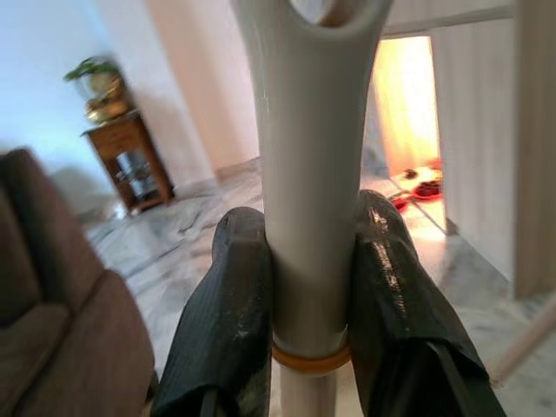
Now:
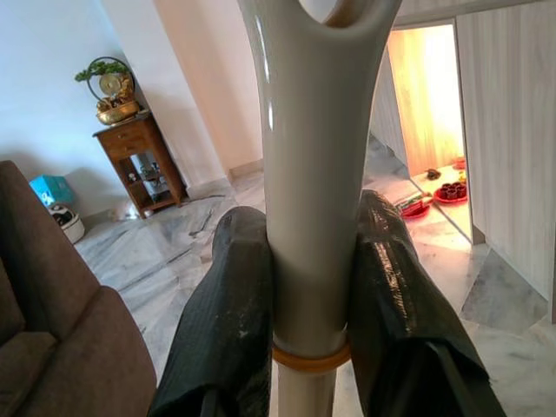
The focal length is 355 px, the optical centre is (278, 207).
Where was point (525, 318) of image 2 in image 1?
[490, 296]
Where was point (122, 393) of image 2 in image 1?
[128, 367]
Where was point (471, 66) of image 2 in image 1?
[444, 74]
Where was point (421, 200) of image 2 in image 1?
[400, 197]
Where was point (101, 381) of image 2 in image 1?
[109, 354]
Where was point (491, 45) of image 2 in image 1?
[460, 56]
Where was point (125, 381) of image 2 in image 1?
[130, 356]
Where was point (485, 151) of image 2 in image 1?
[456, 149]
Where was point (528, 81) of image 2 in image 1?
[491, 87]
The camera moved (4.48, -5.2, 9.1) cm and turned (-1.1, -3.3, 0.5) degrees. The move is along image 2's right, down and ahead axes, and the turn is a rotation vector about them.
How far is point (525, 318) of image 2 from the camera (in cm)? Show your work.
In image 1: (490, 296)
Lens distortion: small
Corrected for the turn = (490, 296) rotated by (1.1, 3.3, -0.5) degrees = (518, 290)
Parallax in y = 290 - 318 = -28 px
Pixels from centre = 290 - 207 = 83 px
Depth = (focal length * move down - pixels from centre * move ahead) / parallax = (355 * (-5.2) - 83 * 9.1) / (-28) = (-1846 - 755.3) / (-28) = -2601.3 / (-28) = 92.9 cm
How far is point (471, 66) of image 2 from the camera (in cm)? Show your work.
In image 1: (444, 74)
Lens distortion: small
Corrected for the turn = (444, 74) rotated by (1.1, 3.3, -0.5) degrees = (470, 61)
Parallax in y = 61 - 66 = -5 px, too small to triangulate
Estimated depth ≈ 94.2 cm
